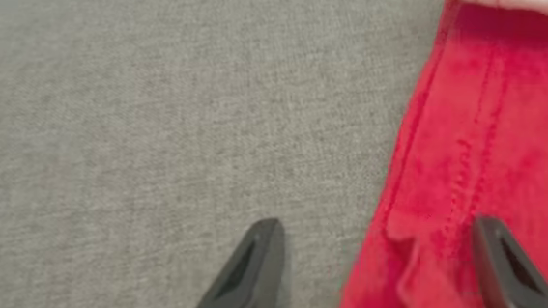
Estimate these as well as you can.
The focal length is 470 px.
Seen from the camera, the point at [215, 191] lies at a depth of 115 mm.
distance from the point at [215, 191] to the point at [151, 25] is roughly 65 mm
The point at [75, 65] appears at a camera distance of 149 mm.
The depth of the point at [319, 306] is 95 mm.
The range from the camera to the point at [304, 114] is 124 mm.
